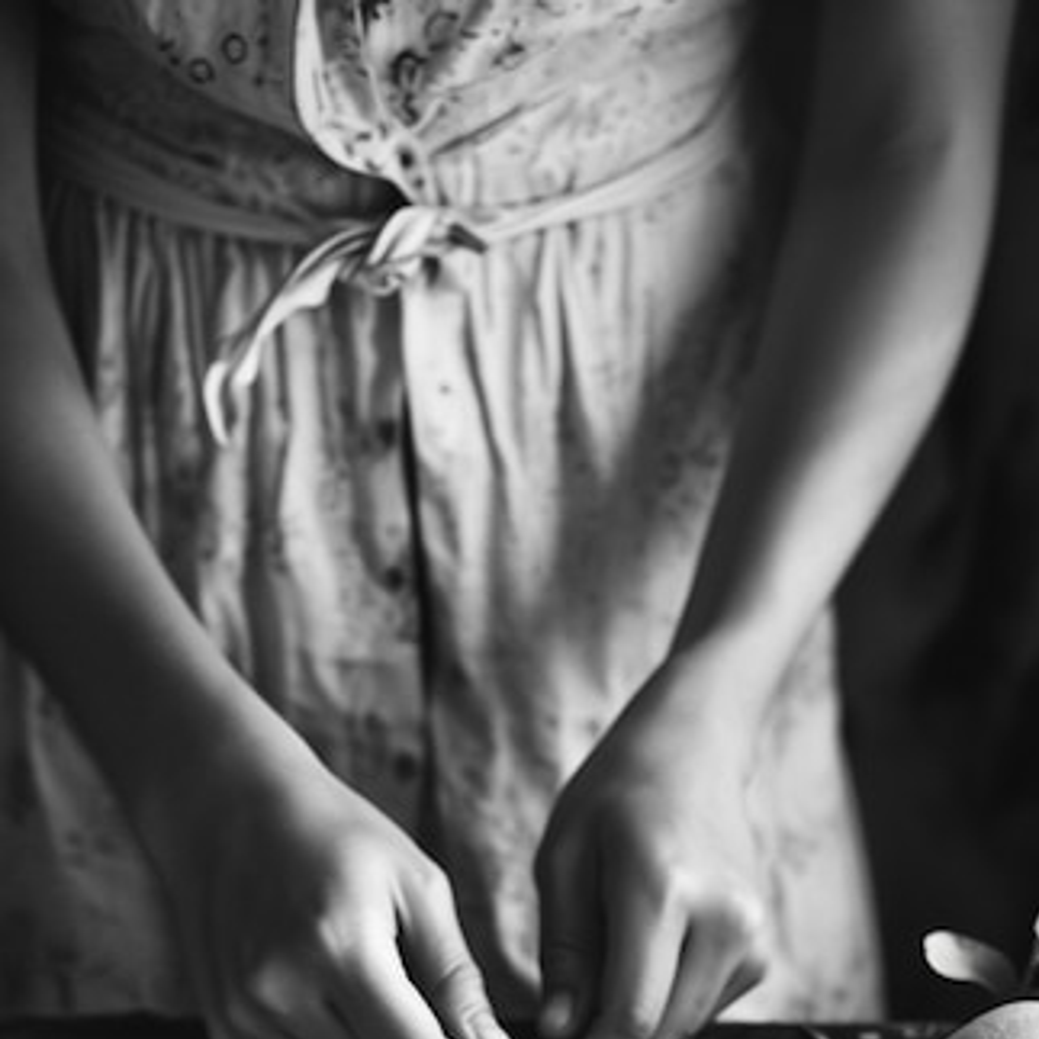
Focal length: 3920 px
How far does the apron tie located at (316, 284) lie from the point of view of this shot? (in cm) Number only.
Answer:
123.3
